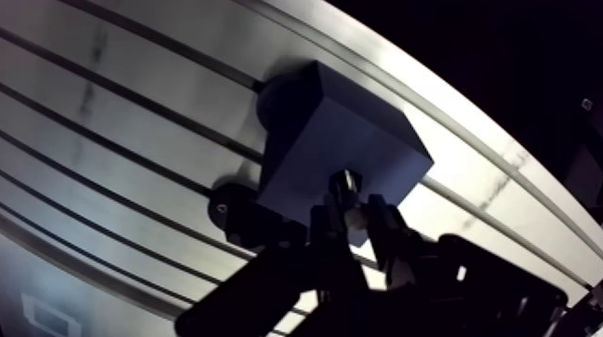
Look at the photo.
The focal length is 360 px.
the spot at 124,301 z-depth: 34.5 cm
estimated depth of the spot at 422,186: 28.5 cm
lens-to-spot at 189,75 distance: 23.5 cm
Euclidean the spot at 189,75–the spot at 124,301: 26.9 cm
